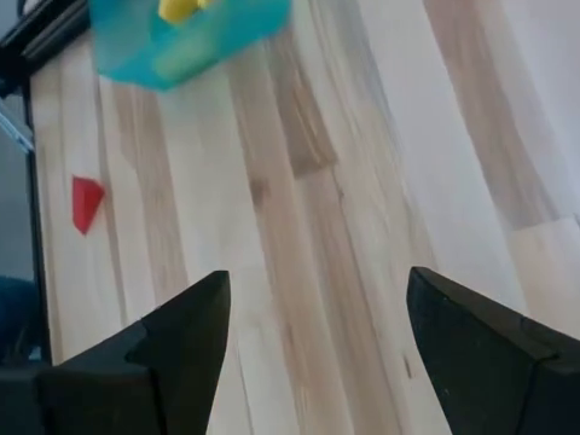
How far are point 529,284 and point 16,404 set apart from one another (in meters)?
0.263

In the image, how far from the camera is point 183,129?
1.281 ft

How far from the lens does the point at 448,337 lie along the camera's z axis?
0.281 feet

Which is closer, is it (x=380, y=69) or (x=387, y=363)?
(x=387, y=363)

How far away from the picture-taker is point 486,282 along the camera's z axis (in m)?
0.248

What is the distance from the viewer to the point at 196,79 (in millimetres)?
389

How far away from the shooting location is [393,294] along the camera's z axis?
275 mm

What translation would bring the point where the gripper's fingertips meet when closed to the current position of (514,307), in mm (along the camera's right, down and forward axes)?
(127, 35, 130)

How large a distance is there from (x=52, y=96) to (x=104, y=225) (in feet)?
0.723

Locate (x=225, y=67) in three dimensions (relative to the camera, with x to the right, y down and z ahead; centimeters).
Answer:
(-6.2, -14.3, 37.2)

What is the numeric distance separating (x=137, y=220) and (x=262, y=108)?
7.11 inches

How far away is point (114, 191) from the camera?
0.432 meters

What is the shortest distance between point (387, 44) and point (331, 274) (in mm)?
178

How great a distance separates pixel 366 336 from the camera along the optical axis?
28.1 centimetres

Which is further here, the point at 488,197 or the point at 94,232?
the point at 94,232

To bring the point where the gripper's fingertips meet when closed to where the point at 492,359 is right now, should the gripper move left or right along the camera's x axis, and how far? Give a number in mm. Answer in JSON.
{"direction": "right", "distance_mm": 29}

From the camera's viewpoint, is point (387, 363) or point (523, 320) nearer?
point (523, 320)

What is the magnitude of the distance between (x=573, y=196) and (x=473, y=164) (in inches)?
2.27

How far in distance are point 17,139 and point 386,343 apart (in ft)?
1.761

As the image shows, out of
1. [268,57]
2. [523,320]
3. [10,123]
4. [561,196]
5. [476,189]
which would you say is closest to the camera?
[523,320]

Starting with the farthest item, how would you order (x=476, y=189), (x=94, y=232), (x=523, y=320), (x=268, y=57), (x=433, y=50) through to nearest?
(x=94, y=232) → (x=268, y=57) → (x=433, y=50) → (x=476, y=189) → (x=523, y=320)

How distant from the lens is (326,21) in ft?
1.061

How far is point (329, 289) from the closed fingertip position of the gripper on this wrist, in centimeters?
19.3

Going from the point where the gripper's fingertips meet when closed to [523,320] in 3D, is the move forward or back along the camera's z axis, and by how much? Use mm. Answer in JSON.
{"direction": "back", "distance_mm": 34}

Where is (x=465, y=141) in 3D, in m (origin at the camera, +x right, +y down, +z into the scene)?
(0.116, -0.050, 0.263)

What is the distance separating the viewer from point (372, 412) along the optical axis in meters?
0.273

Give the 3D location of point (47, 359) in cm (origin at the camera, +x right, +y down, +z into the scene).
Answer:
(-29.0, 17.0, 45.9)
